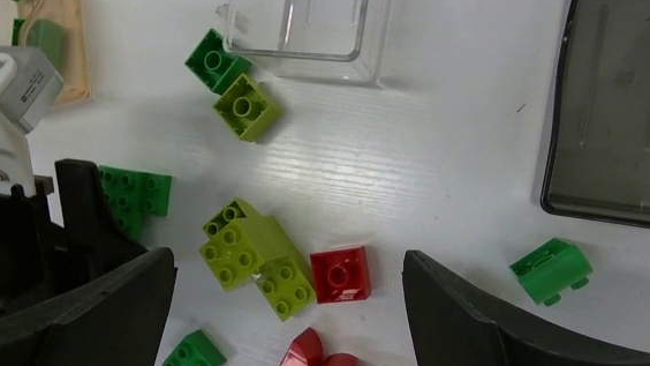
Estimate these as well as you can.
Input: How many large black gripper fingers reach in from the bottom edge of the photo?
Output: two fingers
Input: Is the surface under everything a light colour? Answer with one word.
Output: Yes
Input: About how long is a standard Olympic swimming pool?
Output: A standard Olympic swimming pool is 50 metres long.
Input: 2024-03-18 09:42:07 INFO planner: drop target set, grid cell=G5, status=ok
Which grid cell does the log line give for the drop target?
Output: The log line gives grid cell G5.
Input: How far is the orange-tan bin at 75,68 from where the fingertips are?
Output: The orange-tan bin at 75,68 is located 31 cm from the end effector's fingertips.
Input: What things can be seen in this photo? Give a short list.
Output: toy bricks, bins, black gripper fingers, white tabletop
